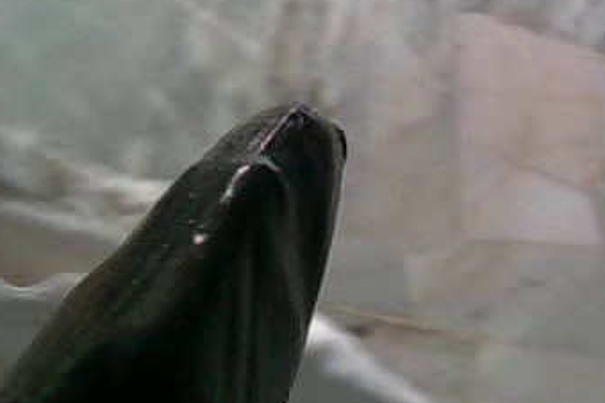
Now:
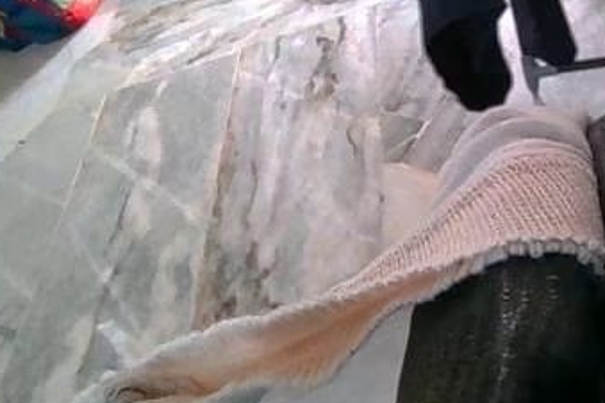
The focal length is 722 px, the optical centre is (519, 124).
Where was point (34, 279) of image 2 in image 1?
[89, 99]
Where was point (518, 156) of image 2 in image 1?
moved
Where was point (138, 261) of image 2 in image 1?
[194, 90]
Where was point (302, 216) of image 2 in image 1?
[370, 59]
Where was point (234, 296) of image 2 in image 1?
hidden
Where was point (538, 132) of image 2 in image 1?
moved
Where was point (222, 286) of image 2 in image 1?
hidden
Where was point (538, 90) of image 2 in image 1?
out of view
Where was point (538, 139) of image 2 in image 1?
moved
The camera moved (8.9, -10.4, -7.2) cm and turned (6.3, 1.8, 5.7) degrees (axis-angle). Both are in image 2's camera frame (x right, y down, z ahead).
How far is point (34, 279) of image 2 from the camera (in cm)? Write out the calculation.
Same point in image 1: (89, 99)
Lens distortion: small
With the camera's turn undone = (89, 99) rotated by (-6.3, -1.8, -5.7) degrees = (59, 224)
Disparity in y = 224 − 279 = -55 px
Pixels from centre = 224 − 124 = 100 px
Depth = (focal length × move down − pixels from centre × move ahead) / disparity = (722 × (-10.4) − 100 × (-7.2)) / (-55) = (-7508.8 − (-720)) / (-55) = -6788.8 / (-55) = 123.4 cm
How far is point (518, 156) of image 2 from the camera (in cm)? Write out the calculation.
Same point in image 1: it moved, so can't triangulate
Depth by eye ≈ 8.1 cm
